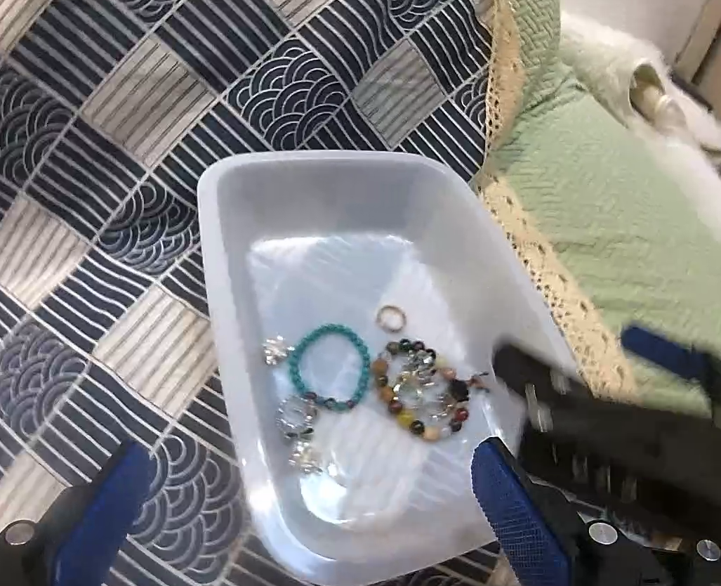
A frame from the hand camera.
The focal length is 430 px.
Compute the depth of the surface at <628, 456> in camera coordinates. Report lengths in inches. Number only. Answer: 3.8
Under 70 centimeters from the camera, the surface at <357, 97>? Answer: Yep
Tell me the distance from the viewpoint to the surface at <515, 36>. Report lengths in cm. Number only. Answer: 31.2
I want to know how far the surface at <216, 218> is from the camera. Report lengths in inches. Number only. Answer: 10.0
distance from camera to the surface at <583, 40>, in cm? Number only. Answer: 49.0
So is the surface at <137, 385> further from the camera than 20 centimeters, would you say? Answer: Yep
